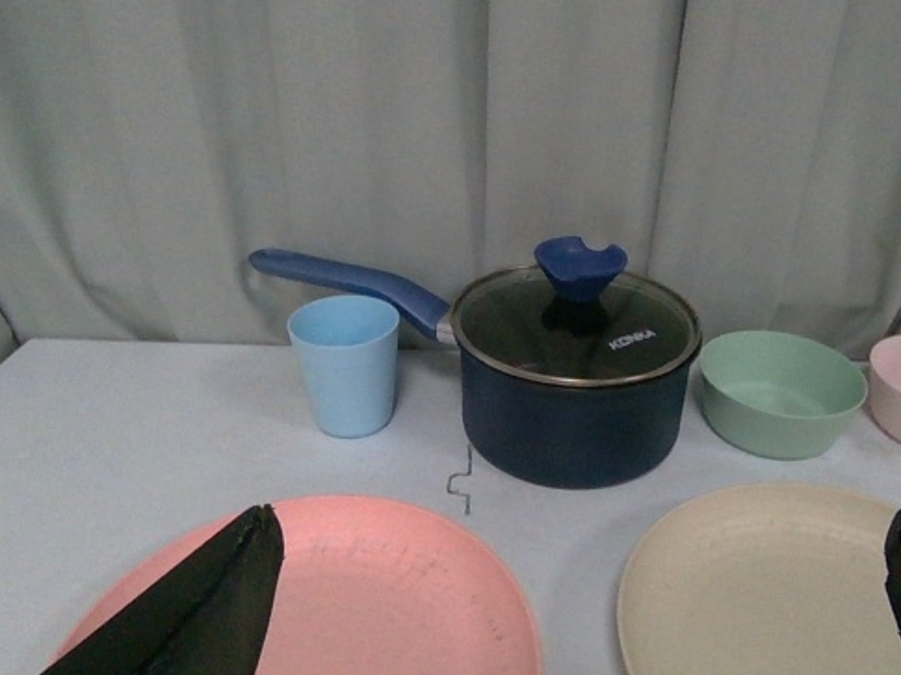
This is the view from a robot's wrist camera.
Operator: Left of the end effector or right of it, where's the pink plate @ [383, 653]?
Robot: left
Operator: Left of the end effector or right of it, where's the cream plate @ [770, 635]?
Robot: right
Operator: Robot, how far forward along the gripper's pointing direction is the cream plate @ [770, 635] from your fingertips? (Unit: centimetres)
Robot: ~18.7 centimetres
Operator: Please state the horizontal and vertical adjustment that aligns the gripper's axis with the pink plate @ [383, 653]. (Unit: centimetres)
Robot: left: 7.0 centimetres, down: 25.7 centimetres
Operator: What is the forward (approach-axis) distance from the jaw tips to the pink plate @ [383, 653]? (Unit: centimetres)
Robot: ~17.9 centimetres
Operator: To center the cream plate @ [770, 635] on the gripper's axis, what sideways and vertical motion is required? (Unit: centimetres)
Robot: right: 13.3 centimetres, down: 25.4 centimetres
